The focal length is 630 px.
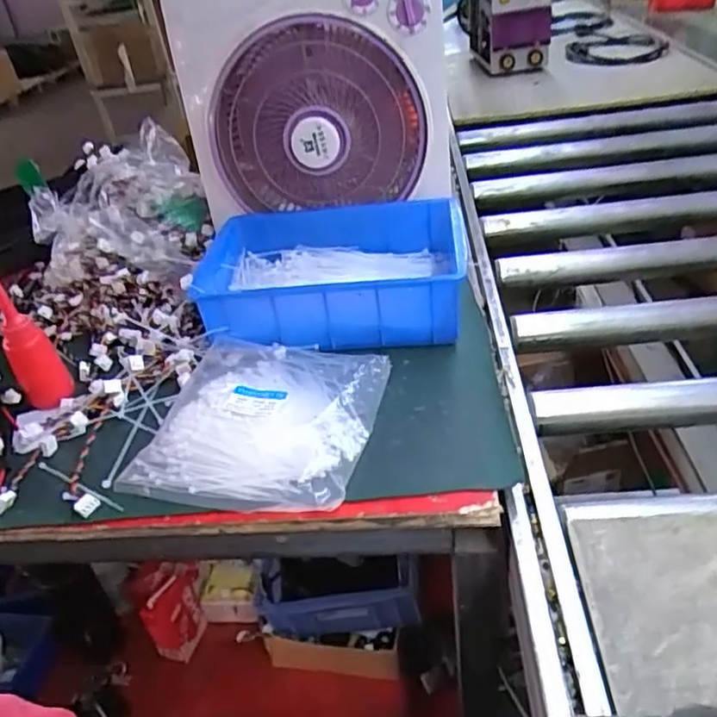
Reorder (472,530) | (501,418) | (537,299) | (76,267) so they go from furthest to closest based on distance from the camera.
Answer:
1. (537,299)
2. (76,267)
3. (501,418)
4. (472,530)

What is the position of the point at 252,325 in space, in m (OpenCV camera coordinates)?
(-0.113, -0.035, 0.670)

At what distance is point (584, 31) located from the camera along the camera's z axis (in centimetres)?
201.0

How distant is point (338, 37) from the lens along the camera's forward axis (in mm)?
746

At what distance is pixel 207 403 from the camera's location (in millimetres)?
601

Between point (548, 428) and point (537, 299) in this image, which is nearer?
point (548, 428)

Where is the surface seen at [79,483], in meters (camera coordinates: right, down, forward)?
(-0.253, 0.113, 0.573)

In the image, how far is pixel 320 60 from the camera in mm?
702

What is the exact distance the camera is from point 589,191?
1.127 metres

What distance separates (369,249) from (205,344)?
0.835 feet

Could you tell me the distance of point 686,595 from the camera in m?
0.449

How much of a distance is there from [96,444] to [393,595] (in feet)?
1.221

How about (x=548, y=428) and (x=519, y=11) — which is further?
(x=519, y=11)

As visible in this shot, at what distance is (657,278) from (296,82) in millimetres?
561

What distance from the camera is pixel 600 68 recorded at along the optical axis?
5.471 feet

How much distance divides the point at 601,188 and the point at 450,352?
0.639 meters

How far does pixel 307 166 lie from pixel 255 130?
102mm

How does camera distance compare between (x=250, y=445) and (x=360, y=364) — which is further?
(x=360, y=364)

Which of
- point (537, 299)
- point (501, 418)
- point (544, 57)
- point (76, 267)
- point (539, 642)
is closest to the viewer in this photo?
point (539, 642)

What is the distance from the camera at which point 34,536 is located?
545 mm

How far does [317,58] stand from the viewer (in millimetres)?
707

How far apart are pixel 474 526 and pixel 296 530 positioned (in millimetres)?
147

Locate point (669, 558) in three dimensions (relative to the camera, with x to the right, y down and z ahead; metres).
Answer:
(0.233, 0.150, 0.473)
